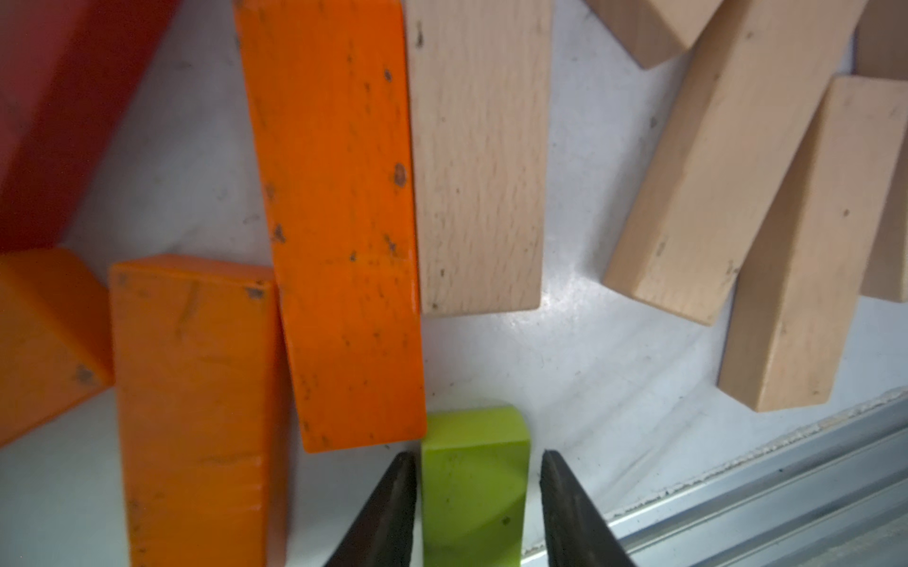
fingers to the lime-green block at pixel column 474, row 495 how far The straight-line distance between the gripper tips and the lime-green block at pixel column 474, row 495 is 0.014 metres.
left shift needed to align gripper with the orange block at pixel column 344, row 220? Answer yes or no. yes
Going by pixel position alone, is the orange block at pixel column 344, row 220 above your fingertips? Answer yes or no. Yes.
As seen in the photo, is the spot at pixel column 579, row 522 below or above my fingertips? The spot at pixel column 579, row 522 appears below the fingertips in the photo.
